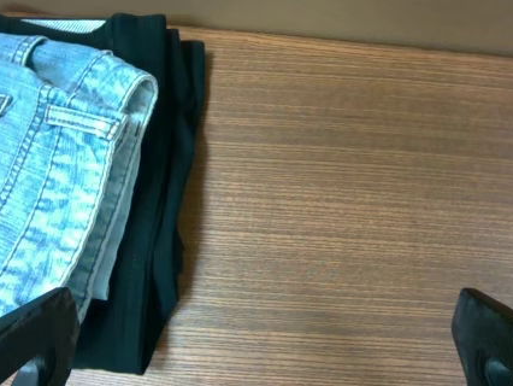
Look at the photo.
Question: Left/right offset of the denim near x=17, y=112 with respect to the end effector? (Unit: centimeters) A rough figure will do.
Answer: Left: 17 cm.

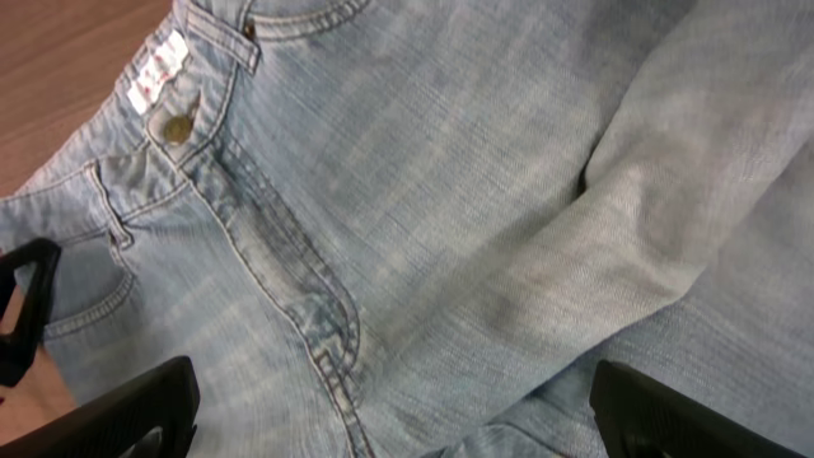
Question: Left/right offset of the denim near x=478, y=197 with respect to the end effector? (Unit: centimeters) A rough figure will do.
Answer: Right: 3 cm.

